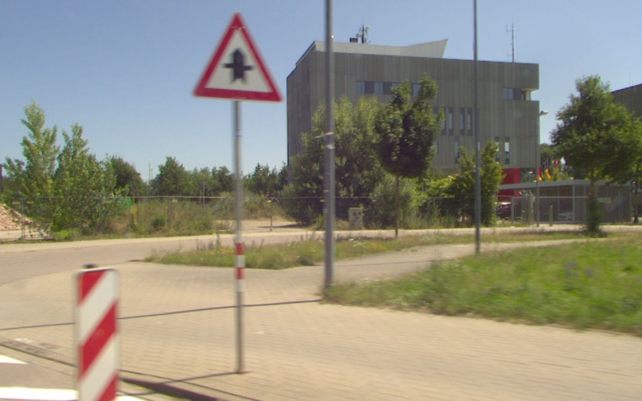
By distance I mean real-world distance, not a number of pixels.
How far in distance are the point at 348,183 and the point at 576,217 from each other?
20315mm

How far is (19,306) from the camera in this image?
347 inches

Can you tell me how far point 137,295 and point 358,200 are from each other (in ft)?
96.5

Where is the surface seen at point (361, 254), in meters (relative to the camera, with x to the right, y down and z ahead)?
(1.20, 1.55, 17.17)

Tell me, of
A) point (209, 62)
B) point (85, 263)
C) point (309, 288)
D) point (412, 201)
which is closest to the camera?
point (209, 62)

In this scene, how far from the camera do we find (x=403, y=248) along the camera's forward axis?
64.8 feet

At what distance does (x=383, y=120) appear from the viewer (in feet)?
73.2

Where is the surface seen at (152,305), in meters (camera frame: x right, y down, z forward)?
(-2.51, 1.50, 8.38)

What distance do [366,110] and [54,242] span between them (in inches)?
917

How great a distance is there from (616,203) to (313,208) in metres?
26.3

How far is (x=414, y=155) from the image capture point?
22.7 meters

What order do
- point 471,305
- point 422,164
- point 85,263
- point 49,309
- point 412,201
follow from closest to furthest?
1. point 471,305
2. point 49,309
3. point 85,263
4. point 422,164
5. point 412,201

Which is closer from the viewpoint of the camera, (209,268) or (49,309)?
(49,309)

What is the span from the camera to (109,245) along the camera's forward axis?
23551 mm

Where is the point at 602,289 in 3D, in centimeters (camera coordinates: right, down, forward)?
(406, 123, 833)

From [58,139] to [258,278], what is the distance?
2039 centimetres

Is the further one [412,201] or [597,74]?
[412,201]

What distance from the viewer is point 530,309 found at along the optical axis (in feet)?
23.5

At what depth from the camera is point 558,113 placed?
2775cm

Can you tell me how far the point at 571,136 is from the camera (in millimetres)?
26701

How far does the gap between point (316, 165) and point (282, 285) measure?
28.4m

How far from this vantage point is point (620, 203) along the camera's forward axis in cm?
4690

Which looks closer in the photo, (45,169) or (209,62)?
(209,62)
